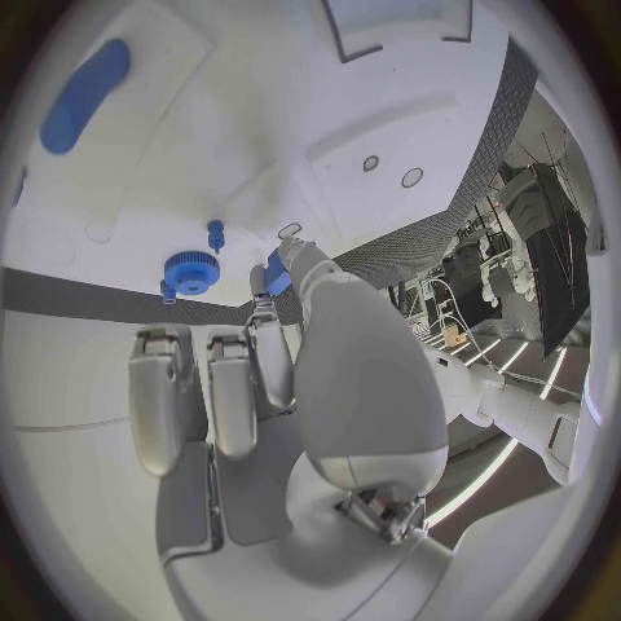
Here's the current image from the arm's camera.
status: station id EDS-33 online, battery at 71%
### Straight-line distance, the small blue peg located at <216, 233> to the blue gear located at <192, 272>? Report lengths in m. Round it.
approx. 0.06 m

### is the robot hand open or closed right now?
the thumb and a finger are closed together around a small blue piece.

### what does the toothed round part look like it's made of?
blue plastic, by the look of it

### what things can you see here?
a robot hand, blue parts, a white work surface, a robot arm, cables

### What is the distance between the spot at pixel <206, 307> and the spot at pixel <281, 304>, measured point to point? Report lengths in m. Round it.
approx. 0.17 m

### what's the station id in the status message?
the station id is EDS-33.

